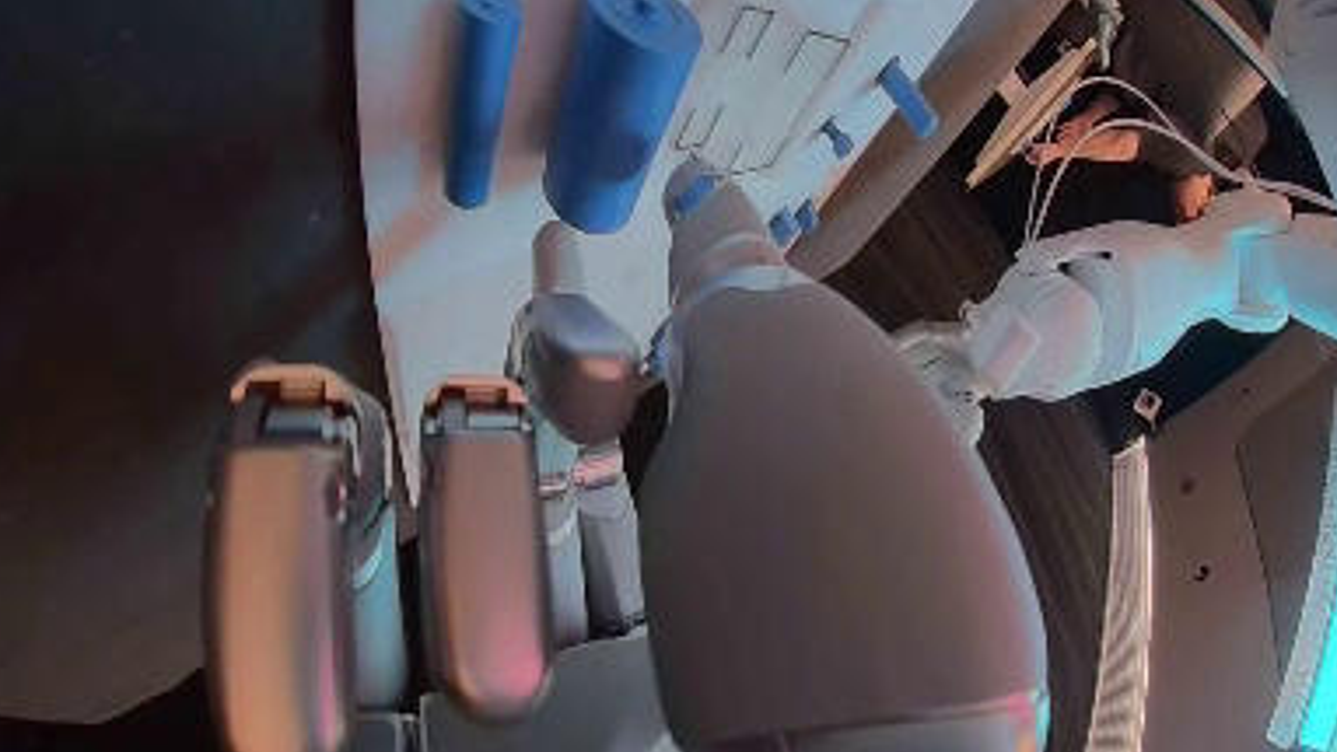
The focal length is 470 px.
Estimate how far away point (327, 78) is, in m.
0.086
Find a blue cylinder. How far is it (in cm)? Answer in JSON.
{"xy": [635, 54], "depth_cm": 10.3}
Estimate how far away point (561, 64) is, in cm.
12.6
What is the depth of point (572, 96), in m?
0.116
